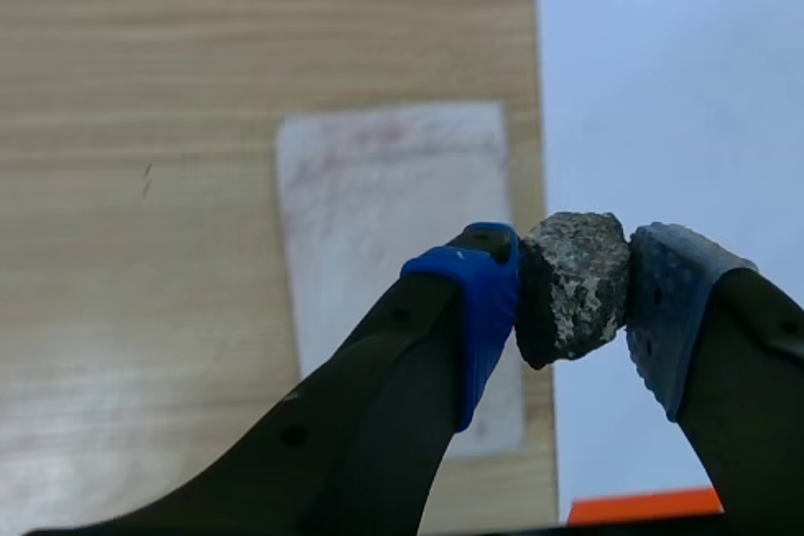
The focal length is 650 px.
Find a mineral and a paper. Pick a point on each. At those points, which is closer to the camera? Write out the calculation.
Mineral: pixel (574, 283), depth ~ 13.3 cm
Paper: pixel (758, 86), depth ~ 19.0 cm
Depths: 13.3 < 19.0
Answer: mineral
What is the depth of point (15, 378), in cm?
18.8
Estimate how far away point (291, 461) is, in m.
0.072
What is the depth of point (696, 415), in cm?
12.0
